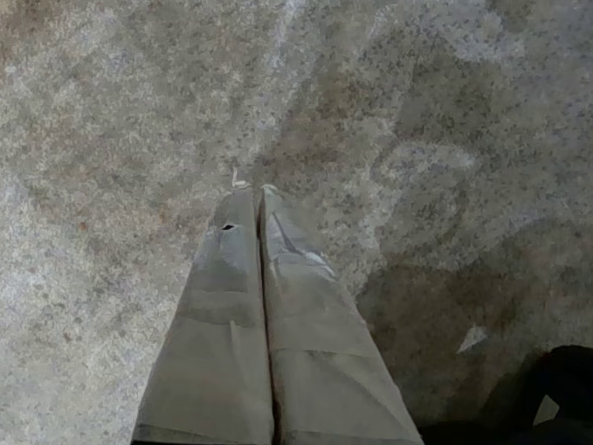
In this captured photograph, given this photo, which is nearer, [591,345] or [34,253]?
[34,253]

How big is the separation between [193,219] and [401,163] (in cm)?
18.3

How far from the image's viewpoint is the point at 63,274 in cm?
47.8

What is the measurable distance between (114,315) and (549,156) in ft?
1.314

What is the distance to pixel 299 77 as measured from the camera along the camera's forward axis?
1.550ft

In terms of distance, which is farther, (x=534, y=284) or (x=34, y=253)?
(x=534, y=284)

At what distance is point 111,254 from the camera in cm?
48.1

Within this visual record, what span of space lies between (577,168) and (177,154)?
339mm

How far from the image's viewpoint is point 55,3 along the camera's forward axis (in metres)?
0.431

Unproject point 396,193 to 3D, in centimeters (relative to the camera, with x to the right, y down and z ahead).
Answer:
(8.2, -2.4, 50.6)

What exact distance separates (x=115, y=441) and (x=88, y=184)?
252 mm

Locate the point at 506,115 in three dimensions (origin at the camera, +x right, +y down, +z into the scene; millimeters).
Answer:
(169, -88, 503)

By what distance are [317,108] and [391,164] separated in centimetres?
8.0

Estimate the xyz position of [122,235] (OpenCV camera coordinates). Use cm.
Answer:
(-15.4, 1.2, 47.9)

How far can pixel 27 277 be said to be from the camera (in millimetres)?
475

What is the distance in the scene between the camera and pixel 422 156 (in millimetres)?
501

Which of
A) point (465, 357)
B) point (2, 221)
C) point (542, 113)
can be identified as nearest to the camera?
point (2, 221)

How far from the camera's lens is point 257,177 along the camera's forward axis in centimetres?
48.4

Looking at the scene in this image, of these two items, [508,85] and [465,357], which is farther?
[465,357]

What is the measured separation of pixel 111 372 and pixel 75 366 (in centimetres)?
3.4

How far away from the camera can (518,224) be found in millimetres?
527

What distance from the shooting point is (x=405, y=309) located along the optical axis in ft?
1.740

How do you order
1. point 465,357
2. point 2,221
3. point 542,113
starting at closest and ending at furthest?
point 2,221, point 542,113, point 465,357
